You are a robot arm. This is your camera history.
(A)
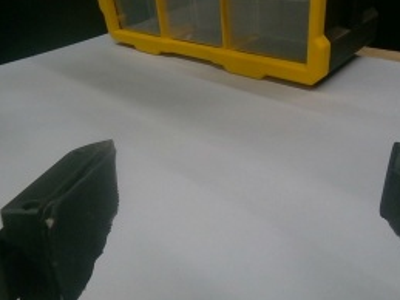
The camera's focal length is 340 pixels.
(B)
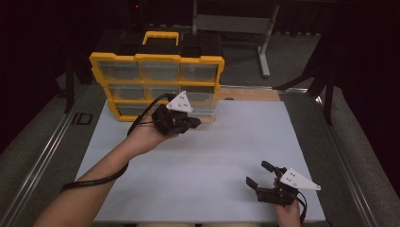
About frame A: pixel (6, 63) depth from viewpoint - 0.548 meters
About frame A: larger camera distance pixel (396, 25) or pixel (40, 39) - Pixel (396, 25)
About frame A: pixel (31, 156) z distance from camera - 0.304 meters
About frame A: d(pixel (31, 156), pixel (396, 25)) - 1.459 meters
